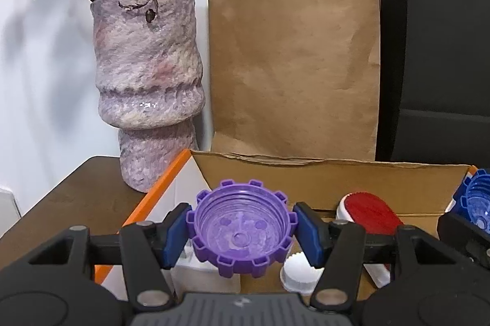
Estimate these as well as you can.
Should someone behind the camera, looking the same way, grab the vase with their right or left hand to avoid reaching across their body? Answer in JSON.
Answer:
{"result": "left"}
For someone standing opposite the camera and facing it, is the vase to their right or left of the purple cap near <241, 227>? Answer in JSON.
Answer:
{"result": "right"}
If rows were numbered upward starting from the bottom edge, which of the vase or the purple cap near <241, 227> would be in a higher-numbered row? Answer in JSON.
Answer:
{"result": "the vase"}
